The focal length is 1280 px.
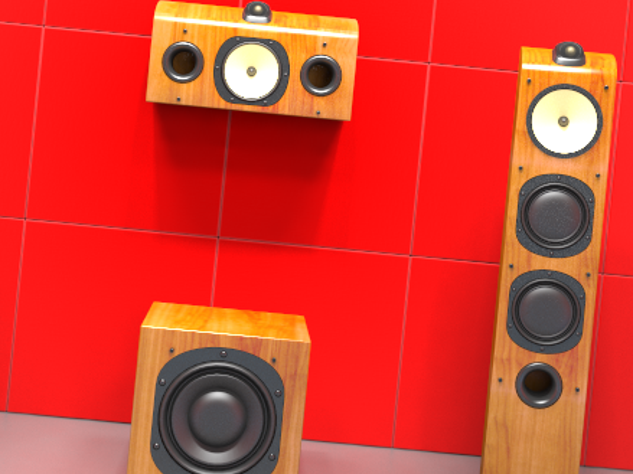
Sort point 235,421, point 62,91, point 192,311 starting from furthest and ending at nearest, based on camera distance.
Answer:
1. point 62,91
2. point 192,311
3. point 235,421

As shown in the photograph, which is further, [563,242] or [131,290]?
[131,290]

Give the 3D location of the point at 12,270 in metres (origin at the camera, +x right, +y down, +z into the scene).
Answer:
(-0.78, 0.09, 3.28)

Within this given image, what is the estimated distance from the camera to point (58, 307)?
3298mm

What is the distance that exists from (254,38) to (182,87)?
21cm

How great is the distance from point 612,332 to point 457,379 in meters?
0.42

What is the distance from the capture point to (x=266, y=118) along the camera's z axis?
328cm

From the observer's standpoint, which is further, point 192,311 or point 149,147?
point 149,147

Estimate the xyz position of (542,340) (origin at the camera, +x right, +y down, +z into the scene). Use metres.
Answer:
(0.49, 0.22, 2.84)

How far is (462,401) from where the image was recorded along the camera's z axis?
11.1ft

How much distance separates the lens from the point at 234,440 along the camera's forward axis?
8.99 feet

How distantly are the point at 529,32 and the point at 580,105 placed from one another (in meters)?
0.56

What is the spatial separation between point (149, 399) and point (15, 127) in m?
0.92

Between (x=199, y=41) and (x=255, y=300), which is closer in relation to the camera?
(x=199, y=41)

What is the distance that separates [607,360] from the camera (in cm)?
338

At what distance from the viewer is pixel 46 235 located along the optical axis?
328 centimetres

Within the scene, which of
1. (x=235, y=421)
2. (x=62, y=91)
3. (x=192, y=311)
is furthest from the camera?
(x=62, y=91)

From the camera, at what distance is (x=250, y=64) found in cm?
306

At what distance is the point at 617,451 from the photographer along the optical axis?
341cm

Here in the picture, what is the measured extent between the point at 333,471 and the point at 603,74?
1124 mm

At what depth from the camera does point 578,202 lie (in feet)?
9.20

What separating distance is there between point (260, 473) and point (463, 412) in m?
0.81

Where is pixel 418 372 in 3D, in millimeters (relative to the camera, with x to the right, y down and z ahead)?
(263, 347, 3361)
